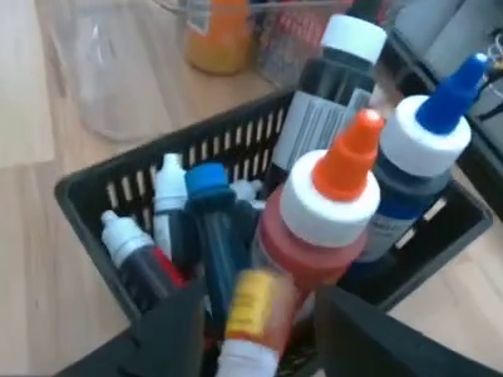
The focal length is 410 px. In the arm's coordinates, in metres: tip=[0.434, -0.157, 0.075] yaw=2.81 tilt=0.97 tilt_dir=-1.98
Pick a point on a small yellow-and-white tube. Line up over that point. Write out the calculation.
Small yellow-and-white tube: pixel (245, 338)
Going straight down, the gripper lands at: (256, 322)
Error right in the image ≈ -0.003 m
Error up in the image ≈ -0.004 m
Image right, in the arm's axes = (cos(yaw), sin(yaw)) = (cos(2.81), sin(2.81)) = (-0.946, 0.326)
Image up, in the arm's axes = (-sin(yaw), cos(yaw)) = (-0.326, -0.946)
Move = error right × image right + error up × image up = -0.003 × (-0.946, 0.326) + (-0.004) × (-0.326, -0.946) = (0.004, 0.003) m
Goal = tip + move = (0.434, -0.157) + (0.004, 0.003) = (0.438, -0.154) m
Distance to move = √(0.004² + 0.003²) = 0.005 m
Already lined up (within 0.02 m)? 0.005 < 0.02, so yes
